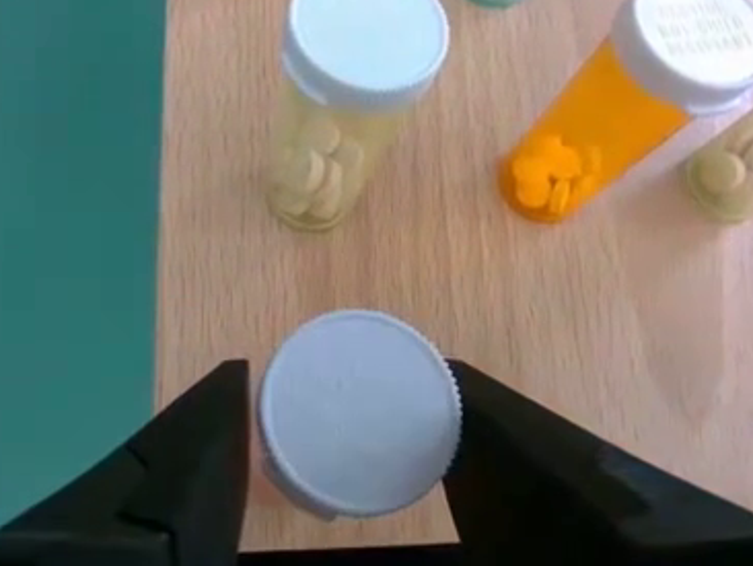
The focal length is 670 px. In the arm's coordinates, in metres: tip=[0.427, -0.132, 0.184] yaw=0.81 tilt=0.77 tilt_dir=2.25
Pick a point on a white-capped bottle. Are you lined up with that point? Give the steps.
White-capped bottle: at (359, 412)
Spot straight below the gripper: (358, 397)
Offset right in the picture: about -0.004 m
Offset up in the picture: about -0.007 m
Picture right, in the arm's axes = (cos(yaw), sin(yaw)) = (cos(0.81), sin(0.81)) = (0.689, 0.724)
Picture up, in the arm's axes = (-sin(yaw), cos(yaw)) = (-0.724, 0.689)
Move = offset right * picture right + offset up * picture up = -0.004 * (0.689, 0.724) + (-0.007) * (-0.724, 0.689) = (0.002, -0.008) m
Target = tip + move = (0.427, -0.132) + (0.002, -0.008) = (0.429, -0.140) m
Distance to move = sqrt(0.002^2 + (-0.008)^2) = 0.008 m
Lined up (within 0.02 m)? 0.008 < 0.02, so yes
